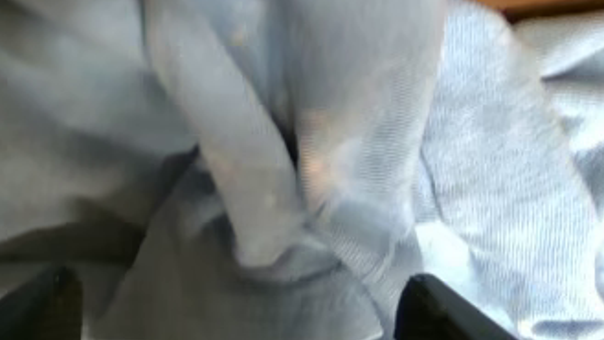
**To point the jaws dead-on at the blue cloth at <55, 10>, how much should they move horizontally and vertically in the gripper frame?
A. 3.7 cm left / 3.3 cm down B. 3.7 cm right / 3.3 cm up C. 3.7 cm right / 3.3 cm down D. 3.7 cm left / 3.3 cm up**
D

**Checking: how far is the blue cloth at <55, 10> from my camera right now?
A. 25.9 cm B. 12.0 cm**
B

